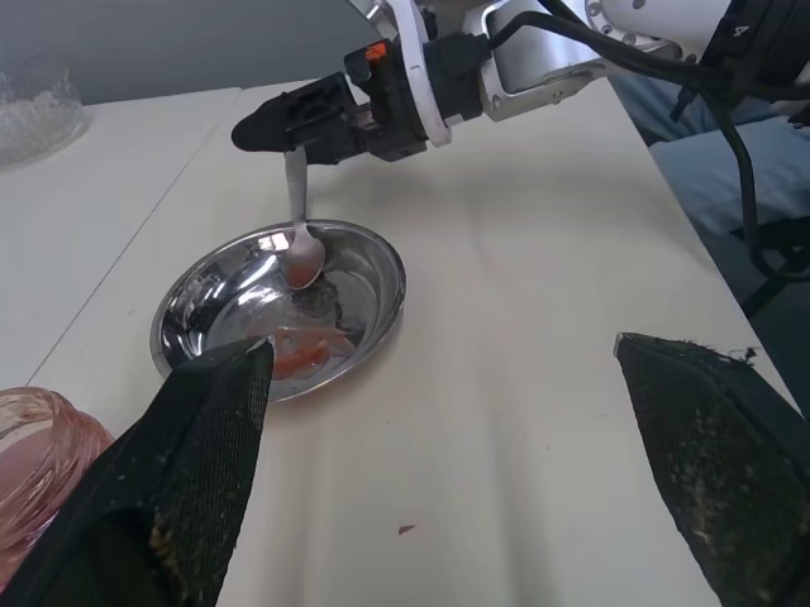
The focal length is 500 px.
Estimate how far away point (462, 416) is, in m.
0.24
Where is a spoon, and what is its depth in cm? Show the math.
Location: (305, 258)
Edges: (304, 287), (305, 153)
Apparent span = √((305 - 304)² + (287 - 153)²) = 134 px
Real span ≈ 8.3 cm
Distance = focal length · real span / apparent span = 500 · 8.3 / 134 = 31.0 cm
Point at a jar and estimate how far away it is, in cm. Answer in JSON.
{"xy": [52, 441], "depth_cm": 16.1}
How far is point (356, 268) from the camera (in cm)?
30.1
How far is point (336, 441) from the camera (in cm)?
24.0
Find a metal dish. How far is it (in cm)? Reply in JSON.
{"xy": [232, 297], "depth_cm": 30.1}
